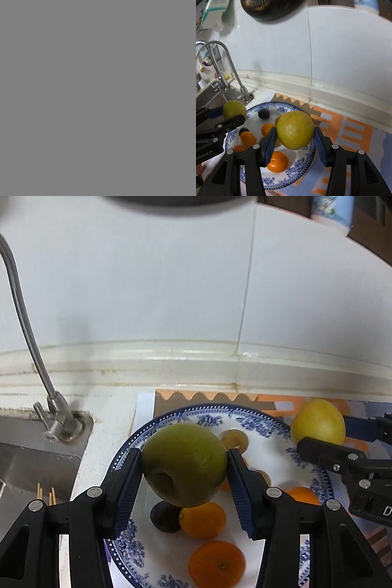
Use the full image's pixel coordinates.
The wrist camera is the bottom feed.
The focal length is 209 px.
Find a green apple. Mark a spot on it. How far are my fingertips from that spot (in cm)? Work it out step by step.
Where the fingertips would meet: pixel (183, 454), depth ≈ 13.1 cm
Green apple: pixel (184, 464), depth ≈ 9.2 cm
Ahead = object depth - fingertip depth = 9.2 - 13.1 = -3.9 cm
Right of the fingertips ≈ 0.1 cm
Down from the fingertips ≈ -0.5 cm
Straight-line distance = √(ahead² + right² + down²) = √((-3.9)² + 0.1² + (-0.5)²) = 3.9 cm
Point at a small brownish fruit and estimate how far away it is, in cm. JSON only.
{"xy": [234, 439], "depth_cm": 19.2}
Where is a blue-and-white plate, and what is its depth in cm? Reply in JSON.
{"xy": [258, 422], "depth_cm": 22.6}
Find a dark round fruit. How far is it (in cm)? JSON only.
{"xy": [164, 517], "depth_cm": 13.9}
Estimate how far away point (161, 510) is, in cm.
14.3
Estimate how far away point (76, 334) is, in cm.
25.0
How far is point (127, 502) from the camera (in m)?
0.080
